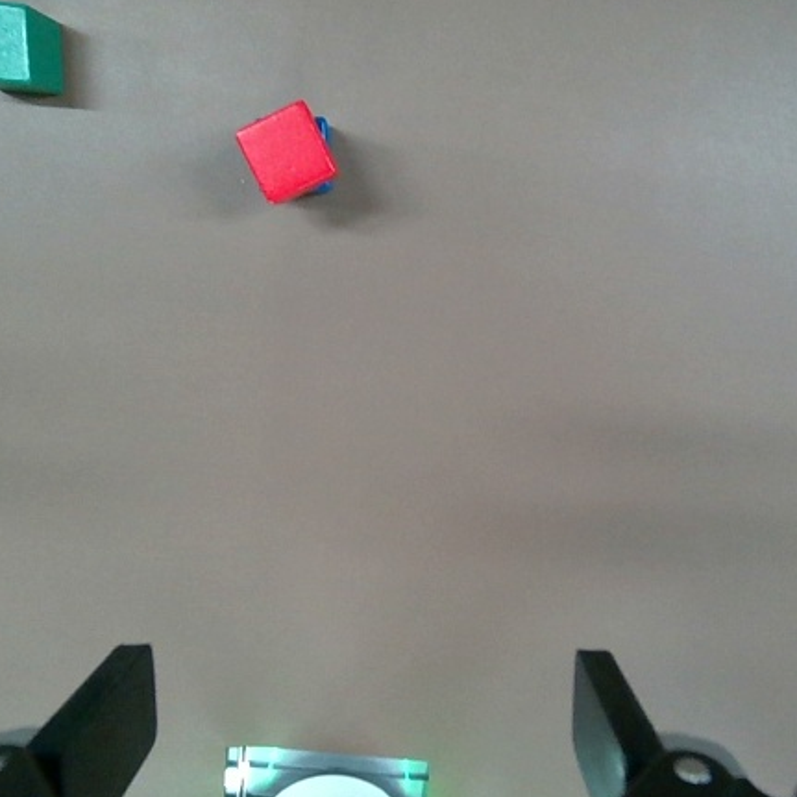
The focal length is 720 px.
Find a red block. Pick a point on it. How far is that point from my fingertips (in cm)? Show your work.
Where the fingertips would meet: at (371, 668), depth ~ 16.4 cm
Red block: at (285, 150), depth ~ 45.2 cm
Ahead = object depth - fingertip depth = 45.2 - 16.4 = 28.8 cm
Right of the fingertips ~ -7.4 cm
Down from the fingertips ~ -22.3 cm
Straight-line distance = sqrt(ahead**2 + right**2 + down**2) = sqrt(28.8**2 + (-7.4)**2 + (-22.3)**2) = 37.2 cm
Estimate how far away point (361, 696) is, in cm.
67.1
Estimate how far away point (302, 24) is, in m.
0.520
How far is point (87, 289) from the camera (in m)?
0.565
